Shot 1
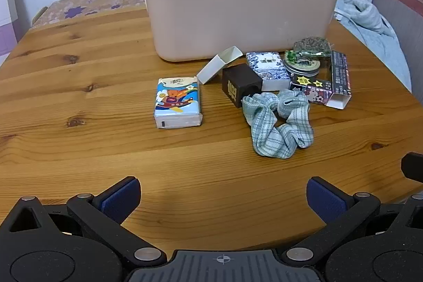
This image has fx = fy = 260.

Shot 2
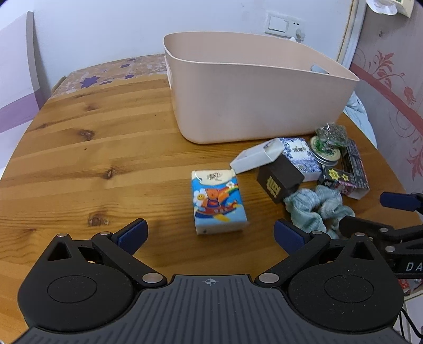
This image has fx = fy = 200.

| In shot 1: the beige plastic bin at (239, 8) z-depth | 30cm |
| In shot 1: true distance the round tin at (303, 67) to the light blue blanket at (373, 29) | 49cm |
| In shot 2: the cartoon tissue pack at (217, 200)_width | 5cm |
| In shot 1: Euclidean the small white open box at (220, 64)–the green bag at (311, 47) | 14cm |
